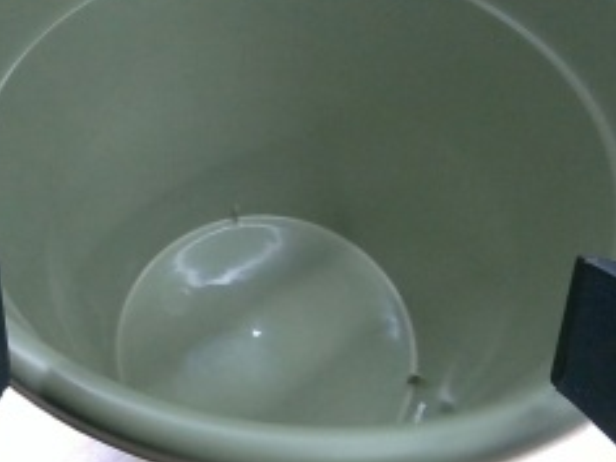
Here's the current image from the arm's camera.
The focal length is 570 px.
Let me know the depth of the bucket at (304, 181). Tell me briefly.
The bucket at (304, 181) has a depth from the camera of 24.0 cm.
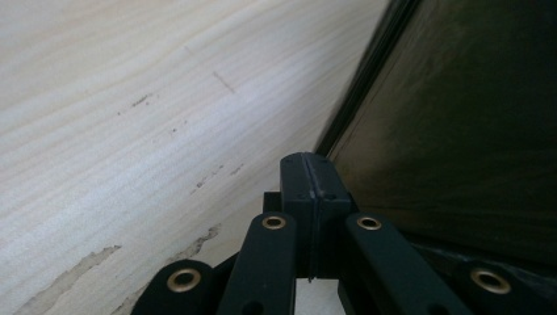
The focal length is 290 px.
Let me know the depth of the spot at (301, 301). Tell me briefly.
The spot at (301, 301) has a depth from the camera of 12.3 cm.
